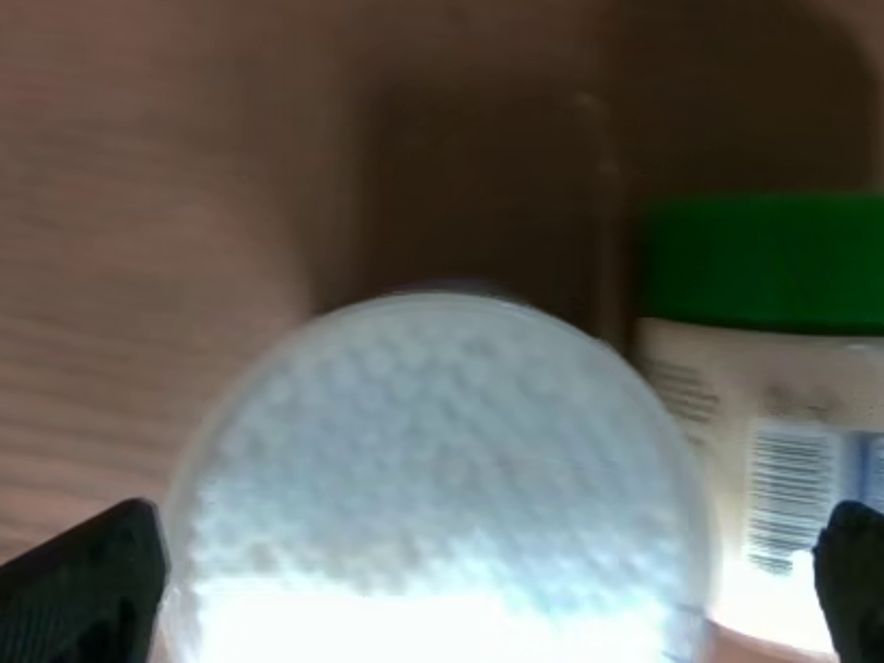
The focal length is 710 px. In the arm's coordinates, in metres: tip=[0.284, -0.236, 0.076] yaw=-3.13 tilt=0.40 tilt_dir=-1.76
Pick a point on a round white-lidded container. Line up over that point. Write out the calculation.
Round white-lidded container: pixel (439, 516)
Going straight down, the gripper lands at: (478, 542)
Gap right in the picture: about -0.006 m
Gap up in the picture: about 0.003 m
Picture right, in the arm's axes = (cos(yaw), sin(yaw)) = (cos(-3.13), sin(-3.13)) = (-1.000, -0.012)
Picture up, in the arm's axes = (-sin(yaw), cos(yaw)) = (0.012, -1.000)
Move = gap right * picture right + gap up * picture up = -0.006 * (-1.000, -0.012) + 0.003 * (0.012, -1.000) = (0.006, -0.003) m
Target = tip + move = (0.284, -0.236) + (0.006, -0.003) = (0.290, -0.239) m
Distance to move = sqrt(0.006^2 + (-0.003)^2) = 0.007 m
Lined up before moving (within 0.02 m)? 0.007 < 0.02, so yes
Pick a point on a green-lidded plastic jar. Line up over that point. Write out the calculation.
Green-lidded plastic jar: pixel (815, 359)
Going straight down, the gripper lands at: (478, 542)
Gap right in the picture: about 0.058 m
Gap up in the picture: about 0.021 m
Picture right, in the arm's axes = (cos(yaw), sin(yaw)) = (cos(-3.13), sin(-3.13)) = (-1.000, -0.012)
Picture up, in the arm's axes = (-sin(yaw), cos(yaw)) = (0.012, -1.000)
Move = gap right * picture right + gap up * picture up = 0.058 * (-1.000, -0.012) + 0.021 * (0.012, -1.000) = (-0.058, -0.022) m
Target = tip + move = (0.284, -0.236) + (-0.058, -0.022) = (0.226, -0.258) m
Distance to move = sqrt((-0.058)^2 + (-0.022)^2) = 0.062 m
Lined up before moving (within 0.02 m)? 0.062 >= 0.02, so no
